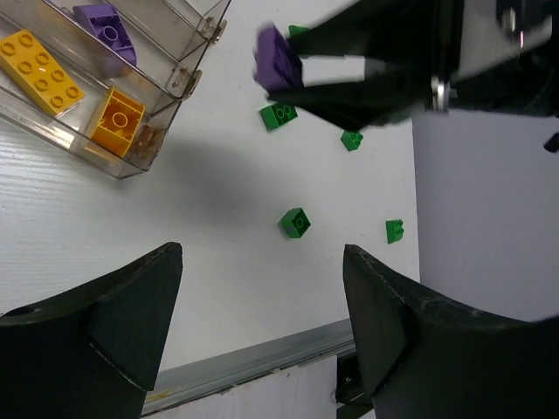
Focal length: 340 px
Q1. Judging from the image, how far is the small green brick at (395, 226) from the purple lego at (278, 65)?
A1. 21.3 inches.

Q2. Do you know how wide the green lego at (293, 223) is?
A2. 1.6 inches.

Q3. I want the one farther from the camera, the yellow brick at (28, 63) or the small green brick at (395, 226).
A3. The small green brick.

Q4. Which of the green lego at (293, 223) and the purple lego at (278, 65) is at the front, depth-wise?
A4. The purple lego.

